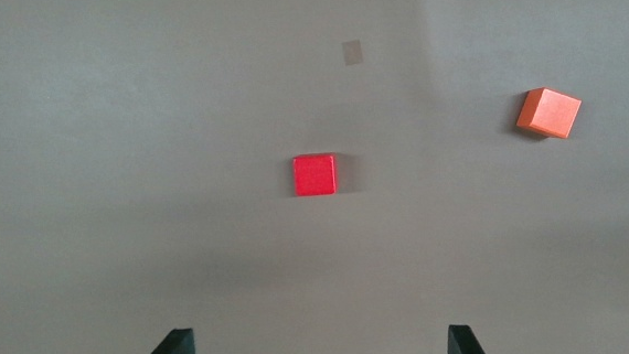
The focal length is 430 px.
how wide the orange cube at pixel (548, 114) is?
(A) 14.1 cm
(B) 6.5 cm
B
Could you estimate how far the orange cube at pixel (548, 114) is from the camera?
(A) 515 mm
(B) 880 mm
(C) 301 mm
A
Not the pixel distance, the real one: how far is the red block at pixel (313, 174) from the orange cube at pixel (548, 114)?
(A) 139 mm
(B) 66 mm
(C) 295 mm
C
